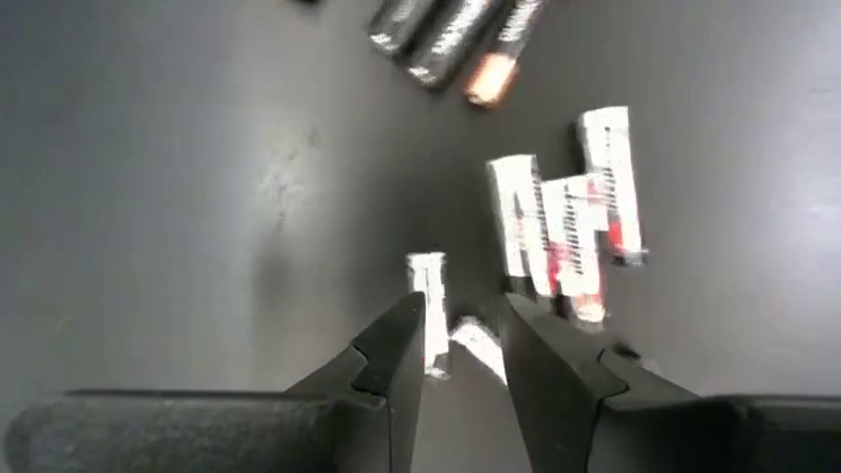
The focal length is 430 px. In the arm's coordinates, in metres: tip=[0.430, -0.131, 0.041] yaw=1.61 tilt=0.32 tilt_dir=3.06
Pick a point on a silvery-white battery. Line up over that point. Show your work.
Silvery-white battery: pixel (425, 263)
Spot straight below the gripper: (452, 295)
Offset right in the picture ≈ -0.009 m
Offset up in the picture ≈ 0.010 m
Picture right, in the arm's axes = (cos(yaw), sin(yaw)) = (cos(1.61), sin(1.61)) = (-0.039, 0.999)
Picture up, in the arm's axes = (-sin(yaw), cos(yaw)) = (-0.999, -0.039)
Move = offset right * picture right + offset up * picture up = -0.009 * (-0.039, 0.999) + 0.010 * (-0.999, -0.039) = (-0.010, -0.009) m
Target = tip + move = (0.430, -0.131) + (-0.010, -0.009) = (0.420, -0.140) m
Distance to move = sqrt((-0.010)^2 + (-0.009)^2) = 0.013 m
Lined up already (within 0.02 m)? 0.013 < 0.02, so yes
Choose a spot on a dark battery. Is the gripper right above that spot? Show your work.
Dark battery: pixel (494, 74)
Spot straight below the gripper: (452, 295)
Offset right in the picture ≈ 0.011 m
Offset up in the picture ≈ 0.066 m
Picture right, in the arm's axes = (cos(yaw), sin(yaw)) = (cos(1.61), sin(1.61)) = (-0.039, 0.999)
Picture up, in the arm's axes = (-sin(yaw), cos(yaw)) = (-0.999, -0.039)
Move = offset right * picture right + offset up * picture up = 0.011 * (-0.039, 0.999) + 0.066 * (-0.999, -0.039) = (-0.066, 0.008) m
Target = tip + move = (0.430, -0.131) + (-0.066, 0.008) = (0.364, -0.123) m
Distance to move = sqrt((-0.066)^2 + 0.008^2) = 0.066 m
Lined up (within 0.02 m)? 0.066 >= 0.02, so no
